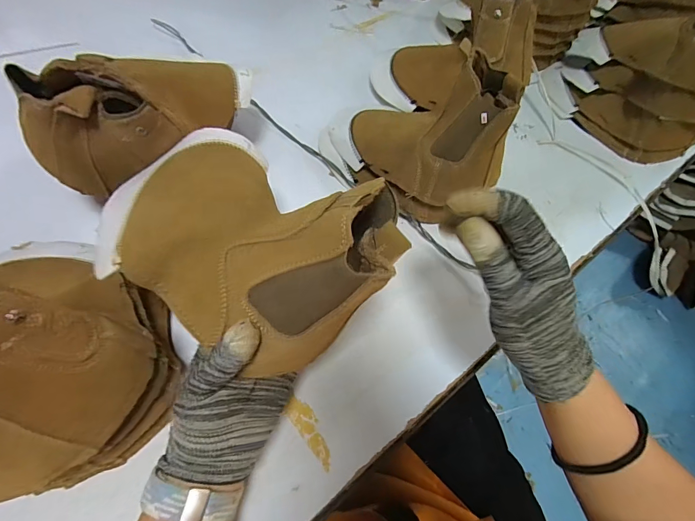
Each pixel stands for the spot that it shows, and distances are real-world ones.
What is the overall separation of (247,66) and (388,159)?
359 mm

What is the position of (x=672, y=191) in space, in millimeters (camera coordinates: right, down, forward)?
(1169, -247, 1340)

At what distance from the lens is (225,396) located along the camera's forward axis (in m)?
0.275

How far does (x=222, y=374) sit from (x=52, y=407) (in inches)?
4.07

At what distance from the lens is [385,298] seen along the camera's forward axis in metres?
0.442

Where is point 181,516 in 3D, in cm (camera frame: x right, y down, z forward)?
(-11.0, 17.1, 27.0)

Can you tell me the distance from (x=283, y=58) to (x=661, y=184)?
633 mm

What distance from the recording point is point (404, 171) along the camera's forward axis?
1.556 feet

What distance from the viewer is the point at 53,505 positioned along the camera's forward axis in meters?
0.348

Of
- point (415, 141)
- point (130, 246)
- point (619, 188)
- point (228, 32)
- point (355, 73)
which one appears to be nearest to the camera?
point (130, 246)

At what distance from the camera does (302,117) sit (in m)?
0.614

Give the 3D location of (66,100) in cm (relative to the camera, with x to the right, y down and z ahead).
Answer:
(-22.3, -12.7, 32.9)

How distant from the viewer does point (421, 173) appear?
0.457 metres

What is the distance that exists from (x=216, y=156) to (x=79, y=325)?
0.170 m

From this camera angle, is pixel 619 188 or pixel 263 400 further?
pixel 619 188

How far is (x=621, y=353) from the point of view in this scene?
120.8 centimetres

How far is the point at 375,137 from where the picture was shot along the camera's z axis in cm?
50.6

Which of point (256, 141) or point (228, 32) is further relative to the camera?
point (228, 32)

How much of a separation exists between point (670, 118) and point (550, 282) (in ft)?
1.461

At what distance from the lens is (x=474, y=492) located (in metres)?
0.495

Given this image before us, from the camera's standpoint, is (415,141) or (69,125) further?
(415,141)

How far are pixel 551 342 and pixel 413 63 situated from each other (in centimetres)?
50.1

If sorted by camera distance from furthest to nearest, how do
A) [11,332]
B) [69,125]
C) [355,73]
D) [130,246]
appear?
[355,73]
[69,125]
[130,246]
[11,332]
